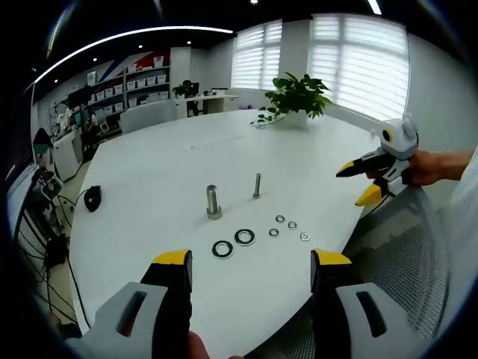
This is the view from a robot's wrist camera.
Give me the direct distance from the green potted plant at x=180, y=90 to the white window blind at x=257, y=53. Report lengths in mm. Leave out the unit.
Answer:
1984
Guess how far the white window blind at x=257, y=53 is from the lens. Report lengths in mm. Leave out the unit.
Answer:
2784
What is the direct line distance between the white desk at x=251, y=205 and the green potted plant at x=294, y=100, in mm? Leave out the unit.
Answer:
774
